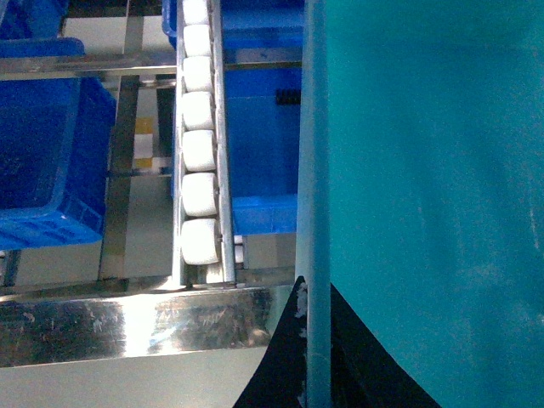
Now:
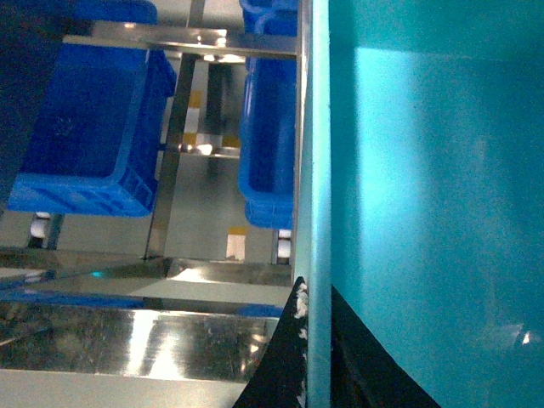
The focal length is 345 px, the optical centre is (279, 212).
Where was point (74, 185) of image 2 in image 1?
[14, 217]
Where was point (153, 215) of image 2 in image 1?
[103, 239]
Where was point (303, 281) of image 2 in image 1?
on the gripper
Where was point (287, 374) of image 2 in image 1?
on the gripper
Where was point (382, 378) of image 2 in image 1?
on the gripper
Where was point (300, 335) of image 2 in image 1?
on the gripper
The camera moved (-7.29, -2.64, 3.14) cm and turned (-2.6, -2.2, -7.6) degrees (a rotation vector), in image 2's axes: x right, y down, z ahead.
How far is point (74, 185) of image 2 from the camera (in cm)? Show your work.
In image 1: (14, 217)
Lens distortion: small
Corrected for the turn = (14, 217) rotated by (2.6, 2.2, 7.6) degrees = (36, 168)
Shift in x = 36 − 74 = -38 px
Pixels from centre = 36 − 279 = -243 px
Depth = (focal length × move right − pixels from centre × move ahead) / shift = (345 × (-7.29) − (-243) × 3.14) / (-38) = (-2515.05 − (-763.02)) / (-38) = -1752.03 / (-38) = 46.1 cm
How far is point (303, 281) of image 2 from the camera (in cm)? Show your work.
In image 1: it moves with the camera, so can't triangulate
Depth ≈ 8.2 cm
